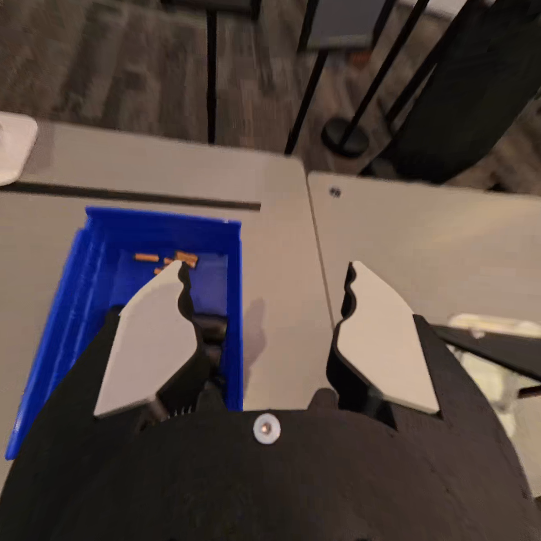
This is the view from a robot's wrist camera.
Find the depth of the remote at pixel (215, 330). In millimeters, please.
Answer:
Maybe 356 mm.
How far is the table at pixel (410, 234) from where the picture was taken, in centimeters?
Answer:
Its depth is about 61.4 cm.
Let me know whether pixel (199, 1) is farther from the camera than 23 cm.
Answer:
Yep
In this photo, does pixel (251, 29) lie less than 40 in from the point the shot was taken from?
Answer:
Nope
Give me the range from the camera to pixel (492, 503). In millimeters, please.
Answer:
I'd estimate 43 mm.
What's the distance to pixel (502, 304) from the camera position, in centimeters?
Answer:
That's 59.1 cm.
